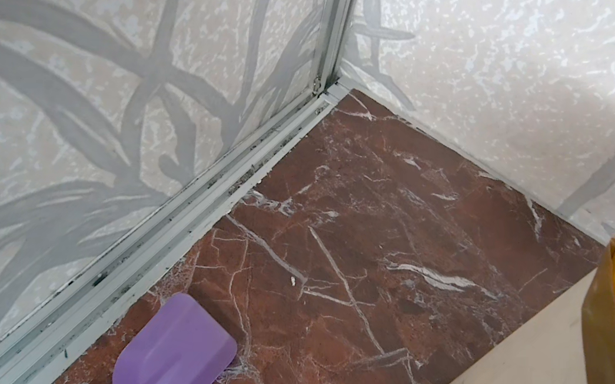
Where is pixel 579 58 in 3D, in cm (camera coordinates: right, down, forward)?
(30.2, -13.8, 42.6)

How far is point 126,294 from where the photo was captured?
1.185ft

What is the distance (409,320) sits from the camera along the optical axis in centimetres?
38.9

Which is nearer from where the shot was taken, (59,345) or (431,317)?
(59,345)

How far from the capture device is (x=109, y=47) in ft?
0.989

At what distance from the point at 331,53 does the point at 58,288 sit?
0.433 meters

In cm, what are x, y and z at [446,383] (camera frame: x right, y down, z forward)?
(12.9, 16.6, 36.0)

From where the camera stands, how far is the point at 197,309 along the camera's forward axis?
0.337 m

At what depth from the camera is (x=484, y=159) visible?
1.773ft

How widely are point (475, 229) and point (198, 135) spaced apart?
0.343 m

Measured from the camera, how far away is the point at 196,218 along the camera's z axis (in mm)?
423

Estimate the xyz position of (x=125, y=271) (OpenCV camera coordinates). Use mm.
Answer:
(-174, 72, 387)

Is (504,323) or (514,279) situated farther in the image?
(514,279)

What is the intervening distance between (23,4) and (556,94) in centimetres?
51.3

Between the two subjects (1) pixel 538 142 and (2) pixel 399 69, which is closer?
(1) pixel 538 142

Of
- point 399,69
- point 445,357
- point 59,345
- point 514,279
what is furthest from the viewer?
point 399,69

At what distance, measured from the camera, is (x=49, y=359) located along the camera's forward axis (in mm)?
325

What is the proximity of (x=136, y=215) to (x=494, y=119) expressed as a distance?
0.458 m

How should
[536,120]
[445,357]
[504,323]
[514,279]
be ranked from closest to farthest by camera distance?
[445,357] < [504,323] < [514,279] < [536,120]

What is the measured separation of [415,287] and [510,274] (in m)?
0.121

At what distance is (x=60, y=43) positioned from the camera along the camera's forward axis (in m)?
0.269

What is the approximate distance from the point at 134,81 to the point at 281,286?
21.5cm

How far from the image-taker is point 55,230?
353 mm
